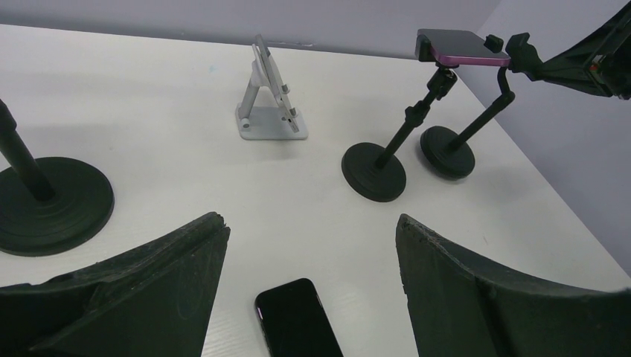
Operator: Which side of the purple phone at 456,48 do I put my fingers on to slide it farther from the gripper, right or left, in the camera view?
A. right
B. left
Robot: B
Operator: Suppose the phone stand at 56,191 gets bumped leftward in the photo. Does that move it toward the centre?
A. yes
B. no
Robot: B
